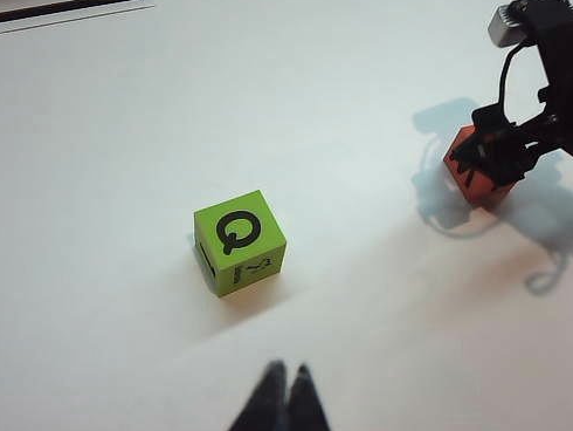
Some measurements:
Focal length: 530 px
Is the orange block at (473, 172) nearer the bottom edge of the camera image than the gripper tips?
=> No.
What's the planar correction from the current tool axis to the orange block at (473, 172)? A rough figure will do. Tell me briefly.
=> It's 123 millimeters right and 152 millimeters down.
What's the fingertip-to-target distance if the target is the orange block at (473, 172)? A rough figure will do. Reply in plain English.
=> Distance from the fingertips to the orange block at (473, 172): 404 millimeters.
